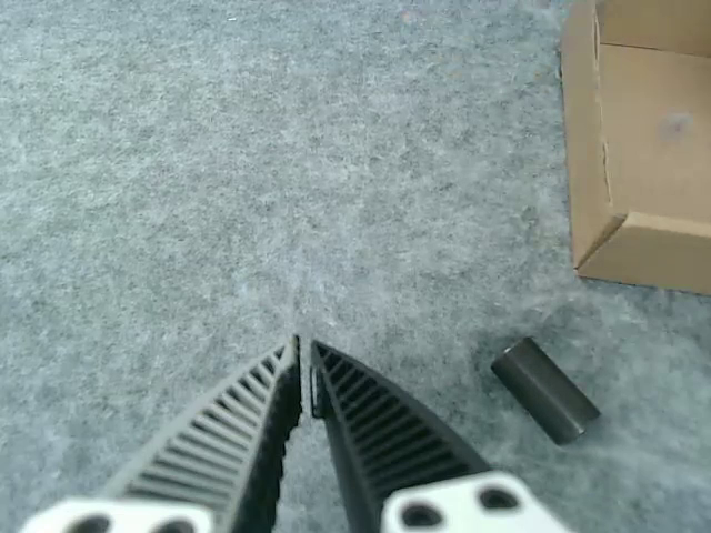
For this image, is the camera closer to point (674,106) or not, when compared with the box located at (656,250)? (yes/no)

no

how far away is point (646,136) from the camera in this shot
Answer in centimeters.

It's roughly 25.8 centimeters from the lens.

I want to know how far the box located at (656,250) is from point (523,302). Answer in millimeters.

approx 53 millimeters

